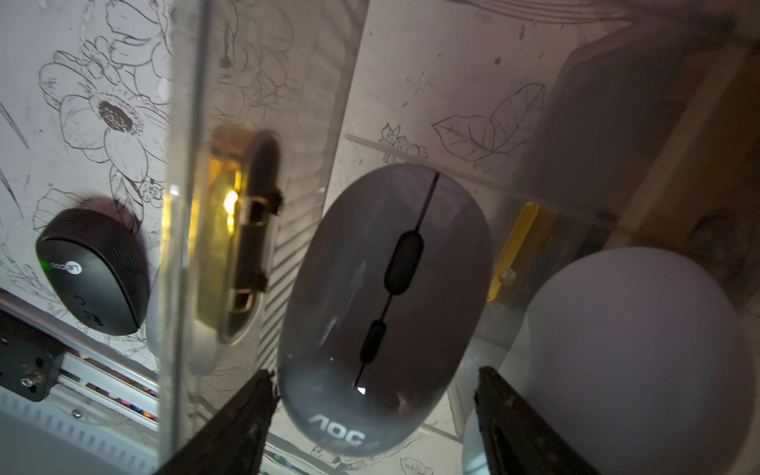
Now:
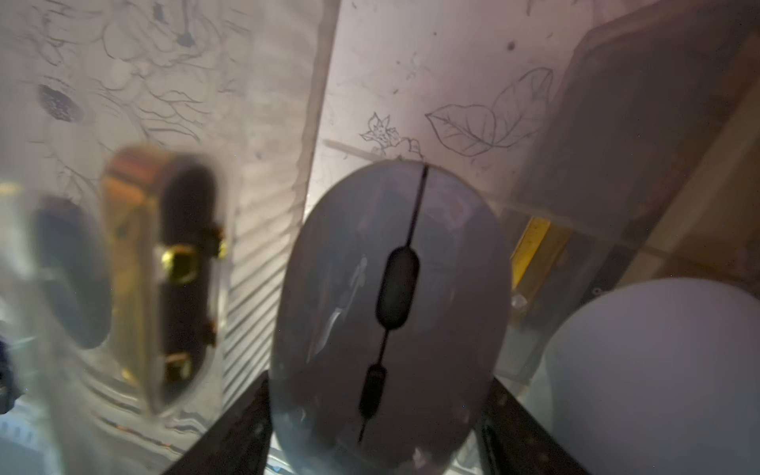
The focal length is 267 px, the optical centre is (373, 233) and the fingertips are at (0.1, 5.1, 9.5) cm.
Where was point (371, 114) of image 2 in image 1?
[384, 124]
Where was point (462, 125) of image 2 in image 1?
[465, 133]
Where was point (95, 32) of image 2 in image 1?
[146, 56]
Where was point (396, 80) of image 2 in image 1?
[406, 94]
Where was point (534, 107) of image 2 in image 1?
[529, 117]
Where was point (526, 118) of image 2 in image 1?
[522, 127]
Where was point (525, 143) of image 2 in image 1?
[521, 149]
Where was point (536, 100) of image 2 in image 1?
[530, 111]
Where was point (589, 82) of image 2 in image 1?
[576, 95]
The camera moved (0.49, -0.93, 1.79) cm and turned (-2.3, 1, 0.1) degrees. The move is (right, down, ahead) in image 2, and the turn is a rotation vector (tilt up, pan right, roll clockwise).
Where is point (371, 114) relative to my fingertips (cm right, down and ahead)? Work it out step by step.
Match in image 1: (384, 124)
Lens distortion: small
With the camera's turn undone = (384, 124) rotated by (2.3, -1, -0.1) degrees = (379, 111)
Disparity in x = 379 - 371 = 8 px, too small to triangulate
Estimated depth ≈ 14.9 cm
Right of the camera ≈ -0.1 cm
Down from the camera ≈ -6.2 cm
Offset = (right, down, depth) - fingertips = (-0.1, -6.2, 14.9) - (0.1, 5.1, 9.5) = (-0.2, -11.3, 5.4) cm
Between the fingers? no
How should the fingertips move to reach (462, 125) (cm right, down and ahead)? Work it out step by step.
Match in image 1: (465, 133)
Lens distortion: small
With the camera's turn undone = (465, 133) rotated by (2.3, -1, -0.1) degrees = (461, 121)
Disparity in y = 121 - 125 = -4 px, too small to triangulate
Estimated depth ≈ 14.9 cm
Right of the camera ≈ 5.0 cm
Down from the camera ≈ -5.6 cm
Offset = (right, down, depth) - fingertips = (5.0, -5.6, 14.9) - (0.1, 5.1, 9.5) = (4.9, -10.7, 5.4) cm
Between the fingers? no
